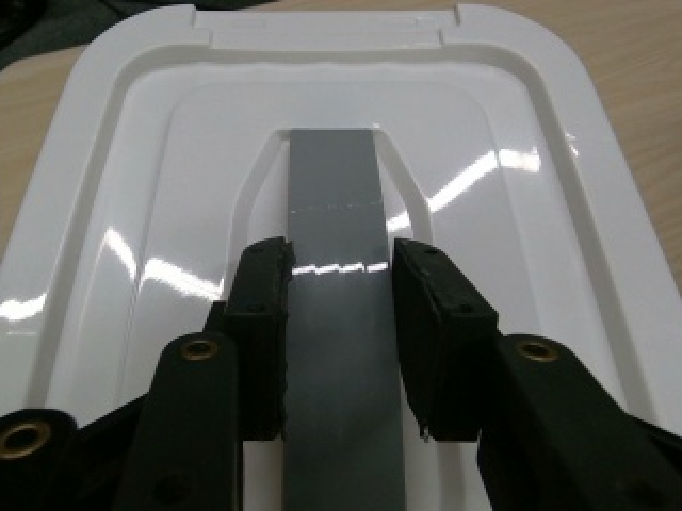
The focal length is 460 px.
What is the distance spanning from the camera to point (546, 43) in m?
0.180

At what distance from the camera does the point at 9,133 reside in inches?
11.37

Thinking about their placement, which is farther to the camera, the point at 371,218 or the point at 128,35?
the point at 128,35

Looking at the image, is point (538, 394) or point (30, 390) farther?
point (30, 390)

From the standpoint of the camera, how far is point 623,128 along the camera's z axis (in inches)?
12.61

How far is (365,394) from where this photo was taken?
91 mm

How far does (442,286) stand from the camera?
0.084 m

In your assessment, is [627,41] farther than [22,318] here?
Yes

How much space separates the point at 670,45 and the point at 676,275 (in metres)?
0.200

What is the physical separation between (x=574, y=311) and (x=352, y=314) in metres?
0.071

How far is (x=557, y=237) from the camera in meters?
0.150

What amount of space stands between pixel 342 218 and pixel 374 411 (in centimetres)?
4.7

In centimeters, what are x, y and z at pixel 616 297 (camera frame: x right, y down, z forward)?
(7.2, 1.1, 12.7)

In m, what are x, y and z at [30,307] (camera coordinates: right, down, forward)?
(-0.071, 0.012, 0.100)

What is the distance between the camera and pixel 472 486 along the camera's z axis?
98 mm

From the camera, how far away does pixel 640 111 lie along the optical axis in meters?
0.328

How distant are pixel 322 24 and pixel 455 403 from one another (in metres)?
0.152

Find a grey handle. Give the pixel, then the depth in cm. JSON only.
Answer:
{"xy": [339, 213], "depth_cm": 11.5}
